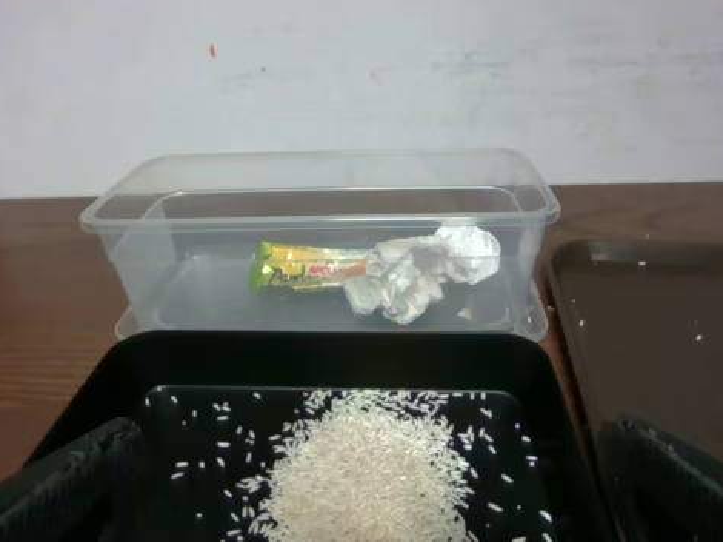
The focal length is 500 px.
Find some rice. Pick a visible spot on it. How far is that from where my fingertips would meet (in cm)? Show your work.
Where the fingertips would meet: at (364, 442), depth: about 9.5 cm
Rice: at (366, 465), depth: about 27.7 cm
Forward = object depth - fingertip depth = 27.7 - 9.5 = 18.2 cm
Right of the fingertips: about -0.1 cm
Down from the fingertips: about 7.7 cm
Total distance = sqrt(forward^2 + right^2 + down^2) = sqrt(18.2^2 + (-0.1)^2 + 7.7^2) = 19.8 cm
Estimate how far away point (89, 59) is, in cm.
54.7
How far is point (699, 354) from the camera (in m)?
0.34
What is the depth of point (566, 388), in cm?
32.6
